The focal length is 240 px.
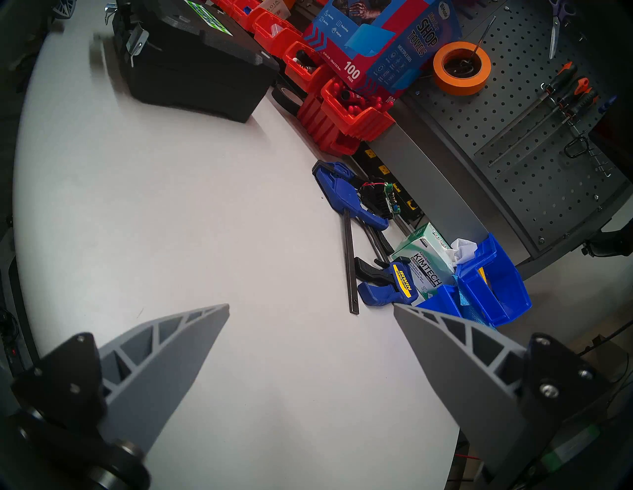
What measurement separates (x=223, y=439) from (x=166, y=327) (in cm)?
11.5

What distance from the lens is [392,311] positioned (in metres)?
0.353

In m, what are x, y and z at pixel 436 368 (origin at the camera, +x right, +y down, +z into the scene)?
(0.043, 0.043, 0.077)

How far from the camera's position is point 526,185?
0.425 meters

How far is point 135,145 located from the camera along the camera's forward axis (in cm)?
22.6

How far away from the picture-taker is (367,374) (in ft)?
0.812

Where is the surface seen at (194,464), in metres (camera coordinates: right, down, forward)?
(-0.071, 0.133, 0.116)

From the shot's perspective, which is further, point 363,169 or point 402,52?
point 363,169

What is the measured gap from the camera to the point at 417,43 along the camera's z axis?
375 millimetres

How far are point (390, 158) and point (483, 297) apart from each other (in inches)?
14.14

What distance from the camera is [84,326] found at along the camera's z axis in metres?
0.122

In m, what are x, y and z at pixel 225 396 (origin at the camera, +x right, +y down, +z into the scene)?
(-0.060, 0.106, 0.154)

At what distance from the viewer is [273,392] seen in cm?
17.7

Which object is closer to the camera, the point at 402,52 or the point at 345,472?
the point at 345,472

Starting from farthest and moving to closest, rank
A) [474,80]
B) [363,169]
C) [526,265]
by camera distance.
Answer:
[363,169] > [526,265] > [474,80]

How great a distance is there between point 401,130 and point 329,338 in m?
0.489

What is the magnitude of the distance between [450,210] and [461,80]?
0.266 m

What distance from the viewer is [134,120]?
242 mm

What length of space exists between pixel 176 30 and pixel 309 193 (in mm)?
284

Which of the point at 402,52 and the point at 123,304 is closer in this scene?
the point at 123,304

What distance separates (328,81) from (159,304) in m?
0.475

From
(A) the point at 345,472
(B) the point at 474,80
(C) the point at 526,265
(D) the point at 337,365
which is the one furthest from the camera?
(C) the point at 526,265

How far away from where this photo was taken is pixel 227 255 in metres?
0.224
